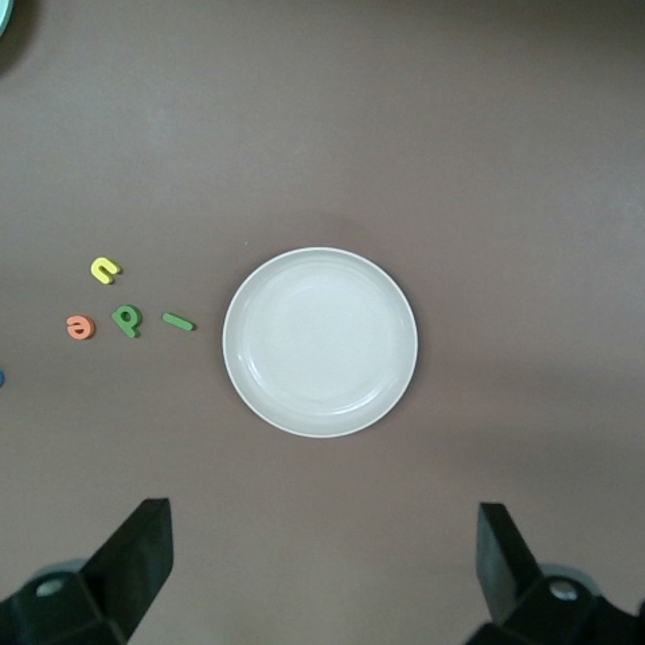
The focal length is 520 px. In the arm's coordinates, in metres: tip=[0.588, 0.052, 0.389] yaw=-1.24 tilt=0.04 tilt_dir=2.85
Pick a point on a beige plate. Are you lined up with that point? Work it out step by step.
Beige plate: pixel (319, 343)
Going straight down, the gripper lands at: (359, 325)
Offset right in the image ≈ -0.043 m
Offset up in the image ≈ -0.019 m
Image right, in the arm's axes = (cos(yaw), sin(yaw)) = (cos(-1.24), sin(-1.24)) = (0.325, -0.946)
Image up, in the arm's axes = (-sin(yaw), cos(yaw)) = (0.946, 0.325)
Move = offset right * image right + offset up * image up = -0.043 * (0.325, -0.946) + (-0.019) * (0.946, 0.325) = (-0.032, 0.035) m
New position = tip + move = (0.588, 0.052) + (-0.032, 0.035) = (0.556, 0.087) m
Distance to move = sqrt((-0.032)^2 + 0.035^2) = 0.047 m
Lined up (within 0.02 m)? 0.047 >= 0.02, so no
